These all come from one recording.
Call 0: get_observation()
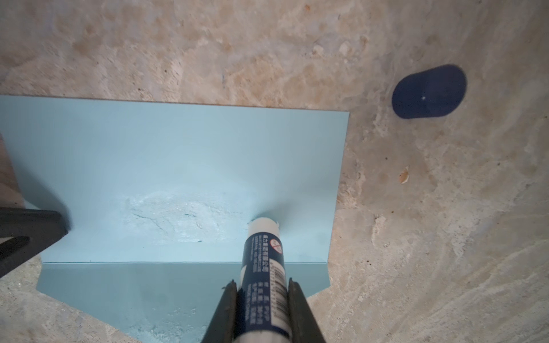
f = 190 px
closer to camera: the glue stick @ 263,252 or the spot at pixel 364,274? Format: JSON {"result": "glue stick @ 263,252"}
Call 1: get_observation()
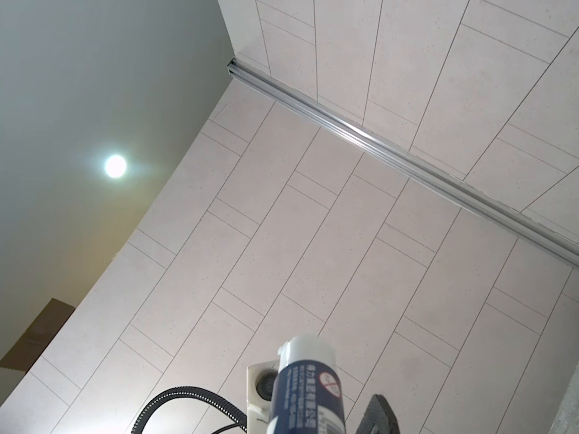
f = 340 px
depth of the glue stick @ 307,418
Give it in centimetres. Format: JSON {"result_cm": 9.0}
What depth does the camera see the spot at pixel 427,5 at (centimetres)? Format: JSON {"result_cm": 52.6}
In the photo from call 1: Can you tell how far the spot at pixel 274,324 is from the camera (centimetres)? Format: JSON {"result_cm": 71.6}
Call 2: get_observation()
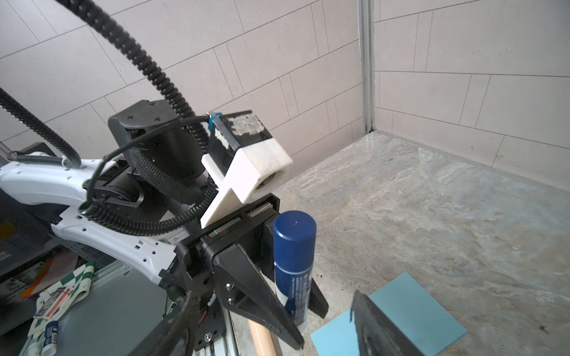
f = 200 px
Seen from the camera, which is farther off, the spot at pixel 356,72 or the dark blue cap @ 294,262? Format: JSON {"result": "spot at pixel 356,72"}
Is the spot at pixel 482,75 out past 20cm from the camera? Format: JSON {"result": true}
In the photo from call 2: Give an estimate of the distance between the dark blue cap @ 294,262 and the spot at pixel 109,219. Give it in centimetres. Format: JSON {"result_cm": 12.2}
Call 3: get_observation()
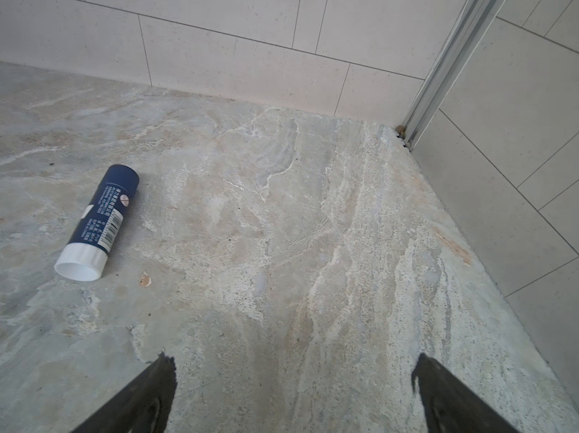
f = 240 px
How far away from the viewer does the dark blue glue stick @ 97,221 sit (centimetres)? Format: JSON {"result_cm": 18.5}
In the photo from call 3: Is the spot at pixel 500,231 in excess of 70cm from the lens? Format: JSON {"result": false}
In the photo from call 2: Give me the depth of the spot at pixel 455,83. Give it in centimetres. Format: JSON {"result_cm": 51.5}
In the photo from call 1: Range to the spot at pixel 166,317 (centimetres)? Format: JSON {"result_cm": 75.4}
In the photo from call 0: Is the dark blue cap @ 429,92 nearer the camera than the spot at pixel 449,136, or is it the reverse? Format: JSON {"result": "dark blue cap @ 429,92"}
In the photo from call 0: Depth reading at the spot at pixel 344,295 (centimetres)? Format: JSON {"result_cm": 17.0}
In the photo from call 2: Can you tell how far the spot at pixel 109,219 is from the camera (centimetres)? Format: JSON {"result_cm": 13.0}
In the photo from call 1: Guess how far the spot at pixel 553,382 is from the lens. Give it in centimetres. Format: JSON {"result_cm": 59.6}
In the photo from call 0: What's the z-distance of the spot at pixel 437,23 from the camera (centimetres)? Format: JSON {"result_cm": 11.7}
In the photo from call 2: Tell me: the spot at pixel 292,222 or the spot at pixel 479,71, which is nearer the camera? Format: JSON {"result": "spot at pixel 292,222"}
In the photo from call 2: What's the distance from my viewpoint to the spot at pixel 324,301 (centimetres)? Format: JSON {"result_cm": 15.3}
